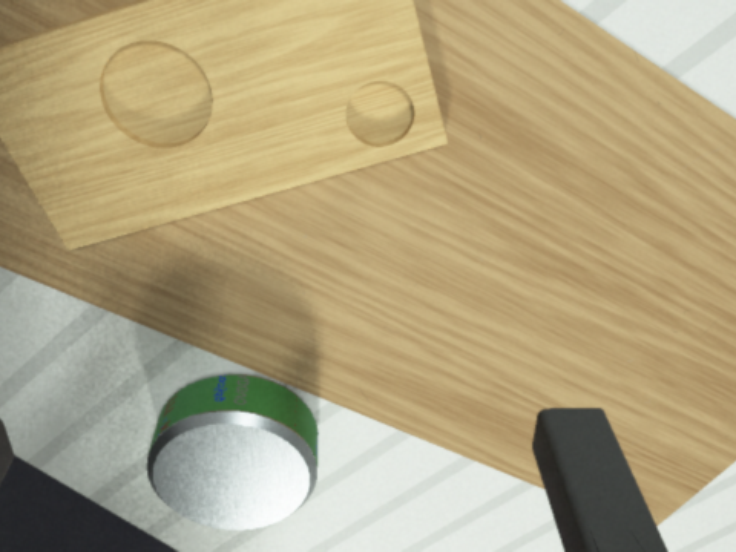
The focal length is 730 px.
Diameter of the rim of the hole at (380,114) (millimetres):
27
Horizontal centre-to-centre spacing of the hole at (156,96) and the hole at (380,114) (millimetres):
87
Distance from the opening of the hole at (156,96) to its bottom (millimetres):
5
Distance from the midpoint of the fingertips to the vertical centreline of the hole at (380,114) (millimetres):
37
